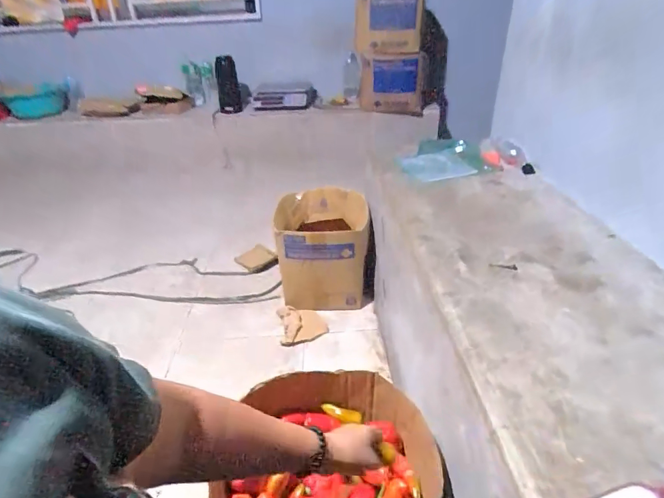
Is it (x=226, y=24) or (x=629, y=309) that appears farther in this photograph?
(x=226, y=24)

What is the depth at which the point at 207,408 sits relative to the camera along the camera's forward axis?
41.0 cm

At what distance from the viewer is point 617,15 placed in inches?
45.06

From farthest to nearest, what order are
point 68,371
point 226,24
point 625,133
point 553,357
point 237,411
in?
point 226,24
point 625,133
point 553,357
point 237,411
point 68,371

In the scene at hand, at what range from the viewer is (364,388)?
877 mm

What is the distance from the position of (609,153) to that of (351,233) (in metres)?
1.010

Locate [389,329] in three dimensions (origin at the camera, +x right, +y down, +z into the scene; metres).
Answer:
(0.193, 0.273, 1.457)

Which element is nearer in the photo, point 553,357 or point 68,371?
point 68,371

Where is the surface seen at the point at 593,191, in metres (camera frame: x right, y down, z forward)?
(1.022, -0.224, 1.686)

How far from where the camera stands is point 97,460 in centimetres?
18.9

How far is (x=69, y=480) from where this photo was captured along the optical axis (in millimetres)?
175

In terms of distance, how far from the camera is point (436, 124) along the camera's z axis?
8.993ft

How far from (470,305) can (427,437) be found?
0.275 m

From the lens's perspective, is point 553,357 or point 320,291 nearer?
point 553,357

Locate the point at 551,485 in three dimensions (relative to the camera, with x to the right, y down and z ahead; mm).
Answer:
(246, 266, 483)

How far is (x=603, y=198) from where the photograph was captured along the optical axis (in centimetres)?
168.3

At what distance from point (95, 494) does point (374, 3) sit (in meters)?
2.670

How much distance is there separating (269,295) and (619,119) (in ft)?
4.399

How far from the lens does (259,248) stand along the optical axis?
6.225 feet

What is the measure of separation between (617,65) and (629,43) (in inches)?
2.69

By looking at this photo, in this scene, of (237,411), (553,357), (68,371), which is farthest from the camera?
(553,357)

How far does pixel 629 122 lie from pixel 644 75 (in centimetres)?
19.2

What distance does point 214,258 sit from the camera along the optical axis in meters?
1.892
